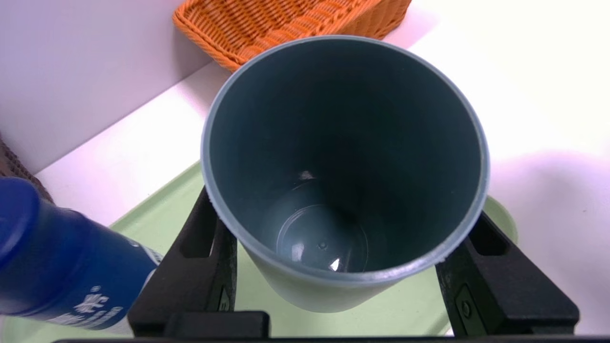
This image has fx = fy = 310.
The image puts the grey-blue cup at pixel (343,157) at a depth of 0.142 m.
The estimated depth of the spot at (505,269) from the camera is 0.079 m.
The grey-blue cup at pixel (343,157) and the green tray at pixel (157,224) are 0.248 m apart.
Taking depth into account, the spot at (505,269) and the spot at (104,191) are 0.398 m apart.
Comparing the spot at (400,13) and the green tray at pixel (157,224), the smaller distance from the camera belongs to the green tray at pixel (157,224).
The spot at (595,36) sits 0.346 m from the camera.
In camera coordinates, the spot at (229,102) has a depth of 0.089 m.
